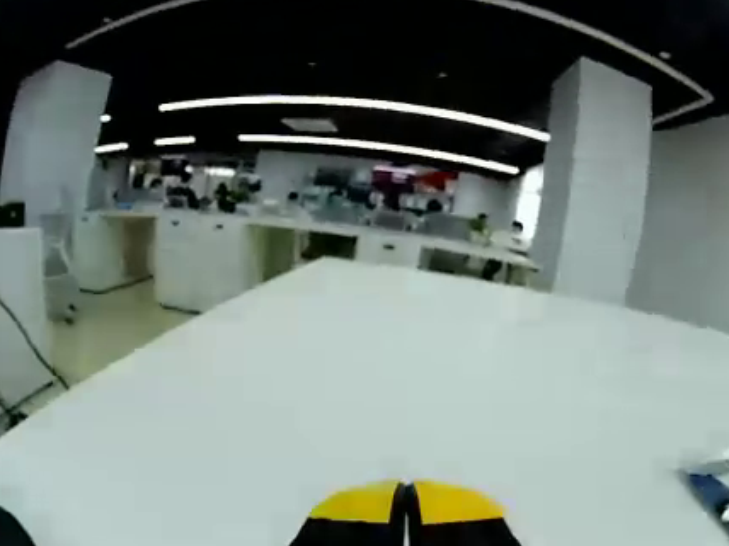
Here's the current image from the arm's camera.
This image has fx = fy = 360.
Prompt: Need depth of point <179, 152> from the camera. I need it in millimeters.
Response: 4814mm

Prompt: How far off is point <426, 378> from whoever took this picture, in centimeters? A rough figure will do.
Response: 29cm

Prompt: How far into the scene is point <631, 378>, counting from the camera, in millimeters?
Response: 325mm

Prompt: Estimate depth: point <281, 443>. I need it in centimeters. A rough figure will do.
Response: 18cm

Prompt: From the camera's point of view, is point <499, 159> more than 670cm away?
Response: No

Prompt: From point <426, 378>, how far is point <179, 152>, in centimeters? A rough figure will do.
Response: 573cm

